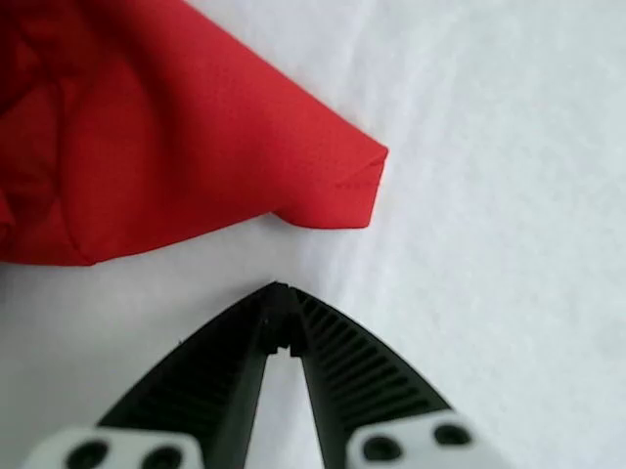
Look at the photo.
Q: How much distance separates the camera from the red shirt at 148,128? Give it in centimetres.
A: 11.8 cm
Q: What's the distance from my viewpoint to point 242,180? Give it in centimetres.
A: 11.8 cm
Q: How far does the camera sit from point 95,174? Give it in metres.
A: 0.120 m
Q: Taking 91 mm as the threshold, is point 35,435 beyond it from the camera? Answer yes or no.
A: yes
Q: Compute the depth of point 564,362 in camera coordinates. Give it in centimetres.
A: 12.9 cm
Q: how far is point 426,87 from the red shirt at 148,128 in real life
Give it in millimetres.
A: 76 mm
